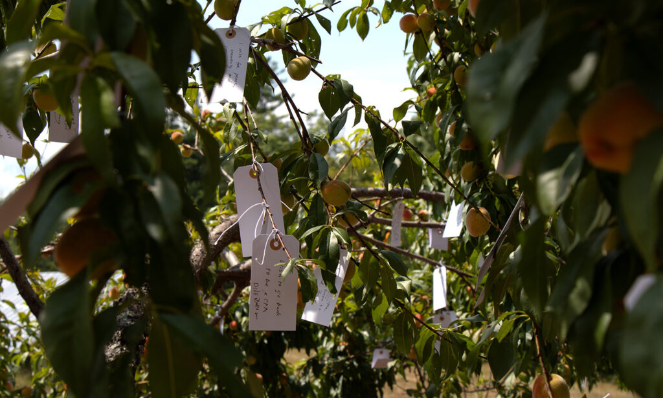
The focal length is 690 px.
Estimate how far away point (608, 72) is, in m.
0.446
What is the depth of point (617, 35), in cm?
44.2
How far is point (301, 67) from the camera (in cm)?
94.3
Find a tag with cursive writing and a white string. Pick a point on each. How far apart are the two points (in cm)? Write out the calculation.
Tag with cursive writing: pixel (272, 285), depth ~ 84.4 cm
White string: pixel (238, 220), depth ~ 87.9 cm
Offset in the image plane ~ 9.2 cm
Depth offset = 87.9 - 84.4 = 3.5 cm
Distance = sqrt(offset in the image plane**2 + depth offset**2) = sqrt(9.2**2 + 3.5**2) = 9.8 cm
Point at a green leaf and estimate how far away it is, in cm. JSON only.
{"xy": [501, 81], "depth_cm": 44.3}
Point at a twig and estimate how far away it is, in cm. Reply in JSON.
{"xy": [416, 151], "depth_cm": 94.8}
